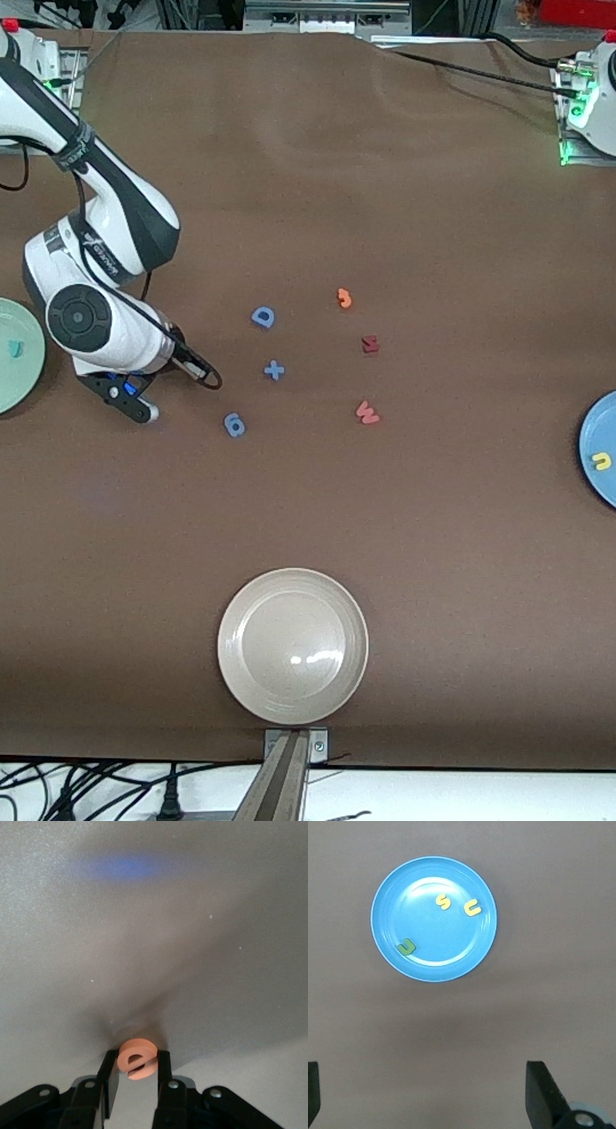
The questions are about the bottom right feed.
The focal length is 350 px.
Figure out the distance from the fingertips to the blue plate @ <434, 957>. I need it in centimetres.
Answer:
41.1 cm
